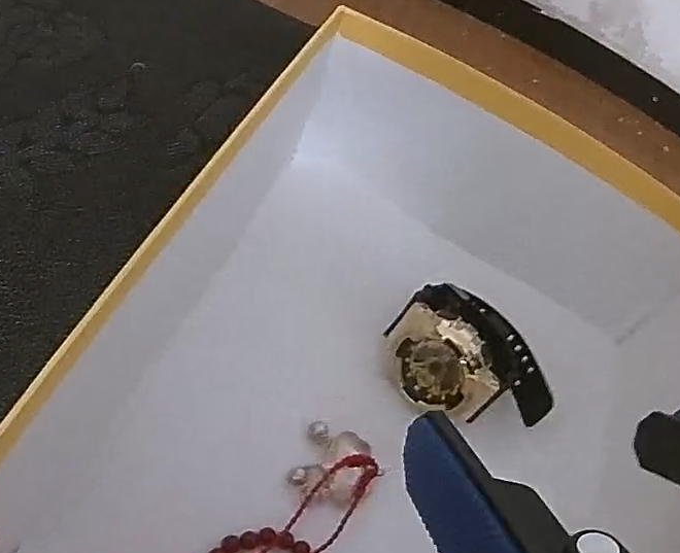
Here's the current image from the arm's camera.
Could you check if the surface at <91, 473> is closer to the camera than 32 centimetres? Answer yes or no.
yes

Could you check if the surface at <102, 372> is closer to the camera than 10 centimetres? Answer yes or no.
no

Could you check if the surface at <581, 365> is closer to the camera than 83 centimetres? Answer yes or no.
yes

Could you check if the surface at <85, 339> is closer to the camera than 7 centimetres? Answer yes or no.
no

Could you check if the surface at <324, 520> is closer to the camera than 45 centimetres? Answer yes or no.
yes

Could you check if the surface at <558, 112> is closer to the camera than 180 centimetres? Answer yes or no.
yes

